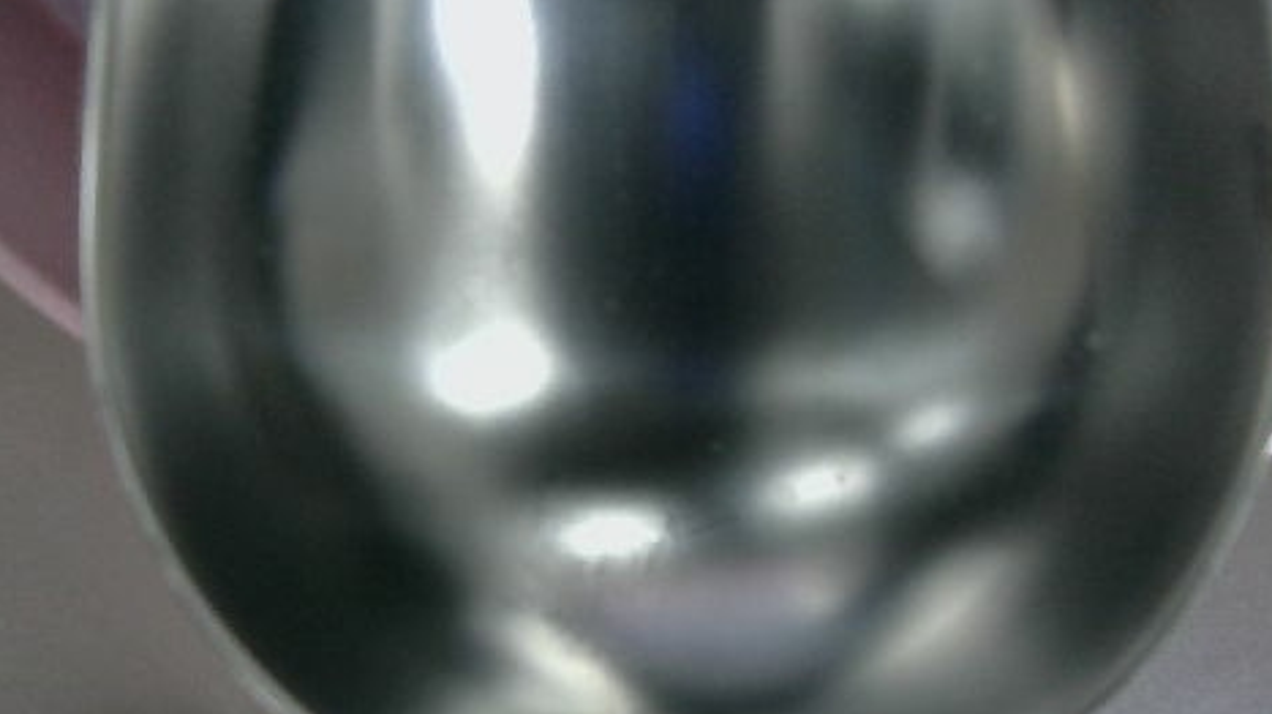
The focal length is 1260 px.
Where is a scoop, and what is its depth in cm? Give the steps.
Pixel: (690, 262)
Edge pixels: (121, 455), (1259, 455)
Size in pixels = 1259 − 121 = 1138 px
Actual size ≈ 9.4 cm
Distance = focal length × actual size ÷ size in pixels = 1260 × 9.4 ÷ 1138 = 10.4 cm
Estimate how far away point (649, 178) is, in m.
0.109
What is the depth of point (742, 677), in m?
0.103
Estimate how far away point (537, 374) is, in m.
0.107
